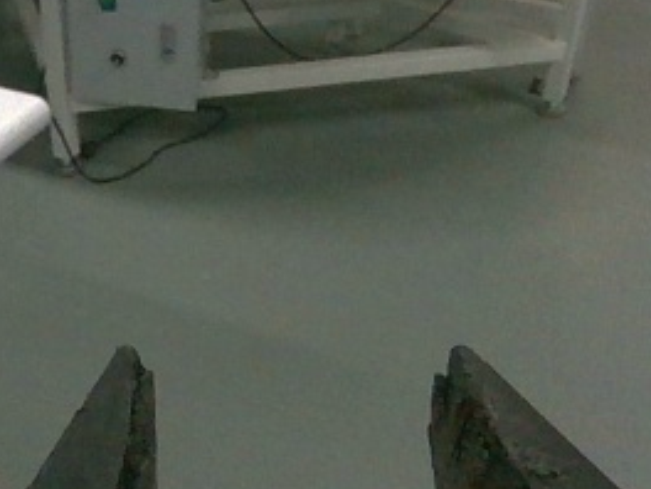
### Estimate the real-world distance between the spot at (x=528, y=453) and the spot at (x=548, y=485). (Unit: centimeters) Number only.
0.4

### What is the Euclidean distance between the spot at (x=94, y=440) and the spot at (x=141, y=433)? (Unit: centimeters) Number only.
0.7

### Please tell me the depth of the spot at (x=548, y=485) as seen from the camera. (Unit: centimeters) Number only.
8.0

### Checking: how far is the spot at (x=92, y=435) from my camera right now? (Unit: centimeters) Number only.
8.3

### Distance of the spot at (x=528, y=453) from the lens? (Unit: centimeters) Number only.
8.4

